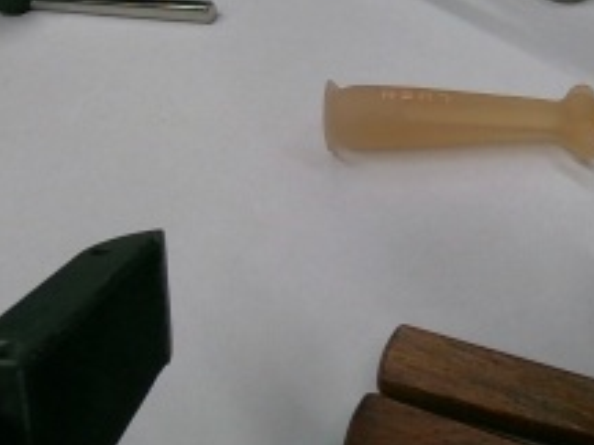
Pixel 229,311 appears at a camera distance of 15 cm.
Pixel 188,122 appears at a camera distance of 20 cm.
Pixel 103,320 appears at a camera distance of 7 cm.
